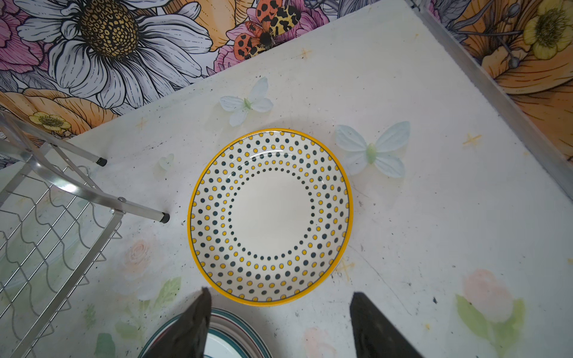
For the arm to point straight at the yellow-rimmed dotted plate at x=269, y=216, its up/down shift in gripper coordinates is 70 millimeters down.
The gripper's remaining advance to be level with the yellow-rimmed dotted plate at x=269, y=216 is 169 millimeters.
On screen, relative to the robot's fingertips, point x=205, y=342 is lower.
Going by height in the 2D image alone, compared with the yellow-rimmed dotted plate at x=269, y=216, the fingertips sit lower.
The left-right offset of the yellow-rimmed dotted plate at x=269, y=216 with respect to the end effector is 18 millimeters to the left.
